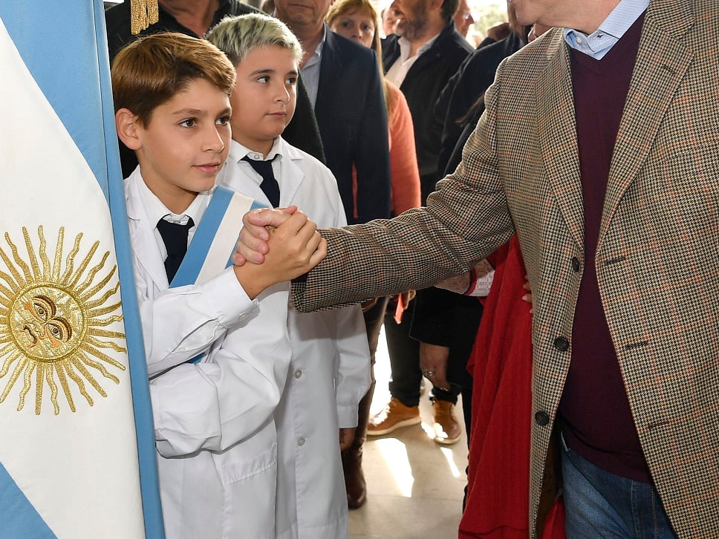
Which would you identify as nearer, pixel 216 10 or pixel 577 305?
pixel 577 305

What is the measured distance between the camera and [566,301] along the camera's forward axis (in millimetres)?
1536

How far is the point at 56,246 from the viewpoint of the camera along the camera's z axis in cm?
133

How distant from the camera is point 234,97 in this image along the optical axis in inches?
90.0

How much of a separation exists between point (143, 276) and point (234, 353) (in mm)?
212

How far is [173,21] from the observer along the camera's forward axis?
2541 mm

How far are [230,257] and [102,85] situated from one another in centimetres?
46

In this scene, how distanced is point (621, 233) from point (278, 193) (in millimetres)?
1083

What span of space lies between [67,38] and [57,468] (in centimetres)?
60

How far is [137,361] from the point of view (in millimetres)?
1440

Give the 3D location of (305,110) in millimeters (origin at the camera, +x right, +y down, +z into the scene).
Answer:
(-156, -459, 2770)

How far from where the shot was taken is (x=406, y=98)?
4.26 metres

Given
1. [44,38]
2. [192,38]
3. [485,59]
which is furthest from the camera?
[485,59]

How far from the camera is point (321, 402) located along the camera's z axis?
2.38 m

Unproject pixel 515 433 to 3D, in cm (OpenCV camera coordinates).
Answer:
(33, 35, 211)

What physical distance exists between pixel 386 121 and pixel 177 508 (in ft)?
5.88

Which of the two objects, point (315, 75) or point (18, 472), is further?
point (315, 75)

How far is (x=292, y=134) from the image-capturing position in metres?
2.74

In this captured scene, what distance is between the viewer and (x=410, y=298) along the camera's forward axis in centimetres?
332

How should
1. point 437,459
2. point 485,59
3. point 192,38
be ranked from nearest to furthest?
point 192,38 < point 485,59 < point 437,459

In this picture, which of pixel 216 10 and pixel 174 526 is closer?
pixel 174 526

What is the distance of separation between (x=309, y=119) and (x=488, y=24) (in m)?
8.30

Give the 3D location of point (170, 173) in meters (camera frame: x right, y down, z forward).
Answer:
(-0.35, -0.18, 1.76)
